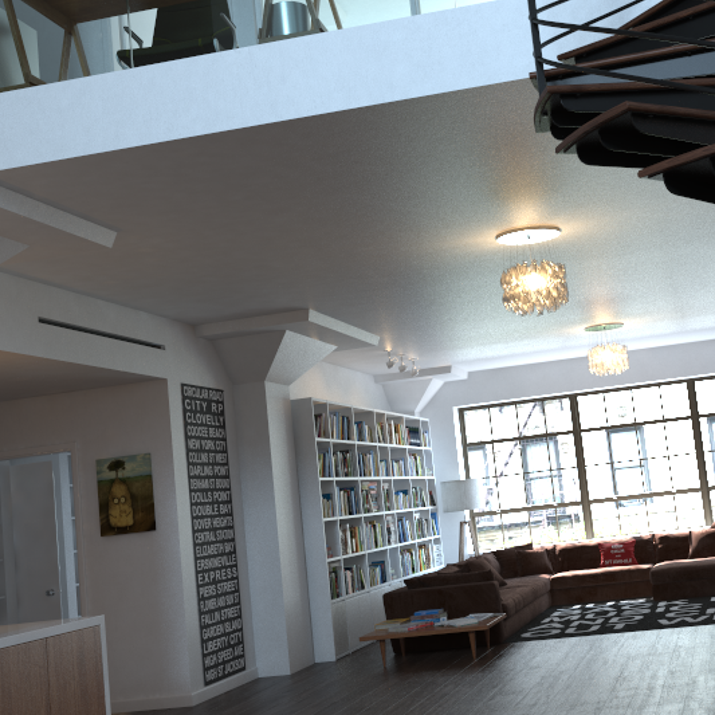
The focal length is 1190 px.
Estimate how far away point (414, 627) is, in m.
10.159
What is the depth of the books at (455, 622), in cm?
1010.0
